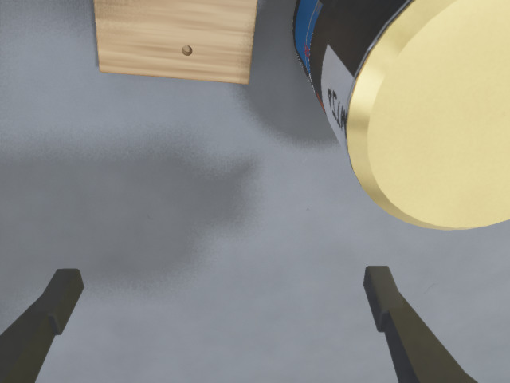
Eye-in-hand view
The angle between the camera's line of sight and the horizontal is 57°.
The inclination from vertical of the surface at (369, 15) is 0°.
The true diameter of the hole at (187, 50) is 0.4 cm.
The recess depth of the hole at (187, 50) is 0.6 cm.
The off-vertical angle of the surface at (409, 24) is 45°.
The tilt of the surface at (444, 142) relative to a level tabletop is 0°.
